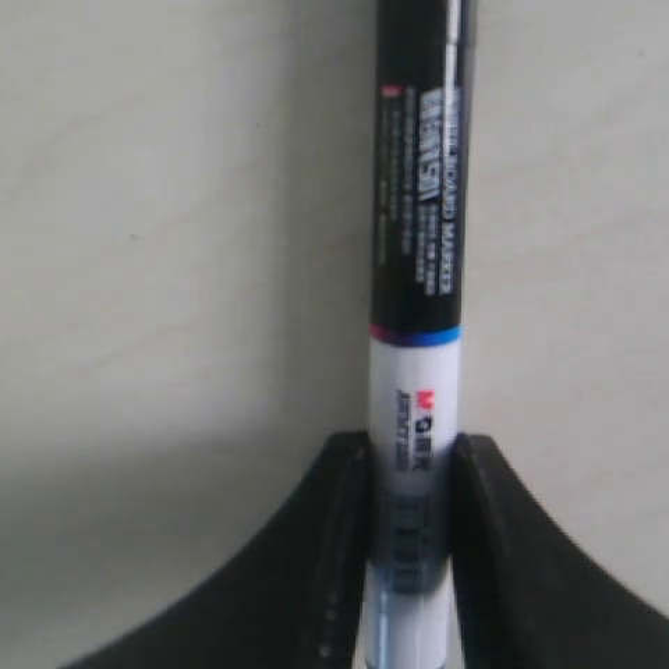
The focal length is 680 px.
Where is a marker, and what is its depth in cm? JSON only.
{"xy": [416, 279], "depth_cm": 9.8}
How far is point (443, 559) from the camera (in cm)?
11.1
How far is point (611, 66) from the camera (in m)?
0.111
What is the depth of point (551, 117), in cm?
11.4
